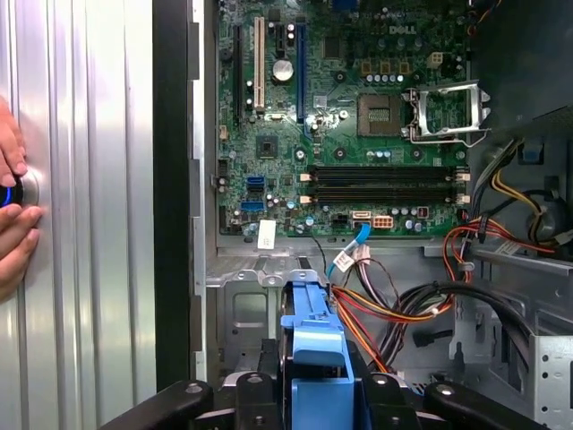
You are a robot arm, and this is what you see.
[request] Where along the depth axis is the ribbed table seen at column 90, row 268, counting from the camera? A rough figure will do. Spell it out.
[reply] Three hundred seventy millimetres.
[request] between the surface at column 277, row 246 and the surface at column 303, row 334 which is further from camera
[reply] The surface at column 277, row 246.
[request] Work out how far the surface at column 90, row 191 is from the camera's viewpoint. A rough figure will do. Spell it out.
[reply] Three hundred sixty-nine millimetres.
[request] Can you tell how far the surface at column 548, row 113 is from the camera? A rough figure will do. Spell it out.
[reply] Two hundred fifty-two millimetres.
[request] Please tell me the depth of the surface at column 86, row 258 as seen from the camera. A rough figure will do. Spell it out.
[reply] Three hundred seventy millimetres.
